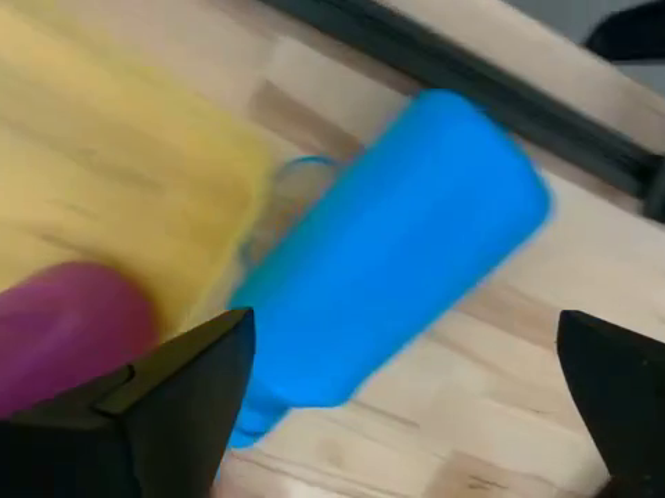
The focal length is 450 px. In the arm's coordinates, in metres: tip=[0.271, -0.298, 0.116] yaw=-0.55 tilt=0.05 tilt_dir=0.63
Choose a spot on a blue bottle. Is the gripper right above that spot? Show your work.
Blue bottle: at (392, 249)
Spot straight below the gripper: (388, 246)
Gap right in the image ≈ 0.001 m
Gap up in the image ≈ -0.002 m
Image right, in the arm's axes = (cos(yaw), sin(yaw)) = (cos(-0.55), sin(-0.55)) = (0.853, -0.523)
Image up, in the arm's axes = (-sin(yaw), cos(yaw)) = (0.523, 0.853)
Move = gap right × image right + gap up × image up = 0.001 × (0.853, -0.523) + (-0.002) × (0.523, 0.853) = (0.000, -0.002) m
Target = tip + move = (0.271, -0.298) + (0.000, -0.002) = (0.271, -0.300) m
Distance to move = √(0.000² + (-0.002)²) = 0.002 m
Lined up (within 0.02 m)? 0.002 < 0.02, so yes
